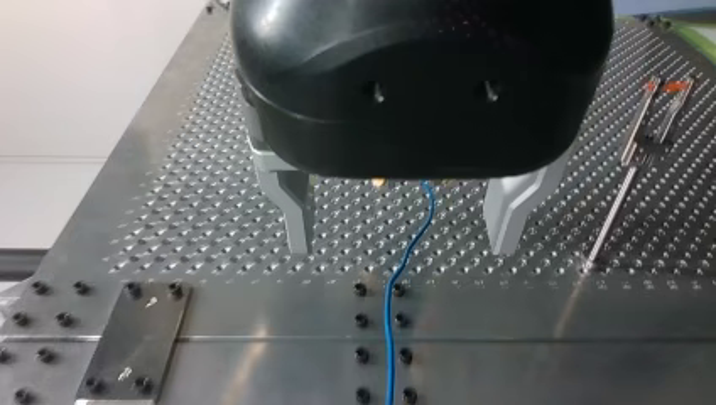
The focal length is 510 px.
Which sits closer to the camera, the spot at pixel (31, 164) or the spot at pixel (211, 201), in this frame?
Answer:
the spot at pixel (211, 201)
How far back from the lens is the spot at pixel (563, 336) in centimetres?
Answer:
38 centimetres
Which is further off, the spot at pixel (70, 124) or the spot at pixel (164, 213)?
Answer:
the spot at pixel (70, 124)
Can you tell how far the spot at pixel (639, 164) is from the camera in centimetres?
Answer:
37 centimetres
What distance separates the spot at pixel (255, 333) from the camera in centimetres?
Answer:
37 centimetres
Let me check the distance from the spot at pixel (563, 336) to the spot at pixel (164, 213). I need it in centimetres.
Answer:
35 centimetres
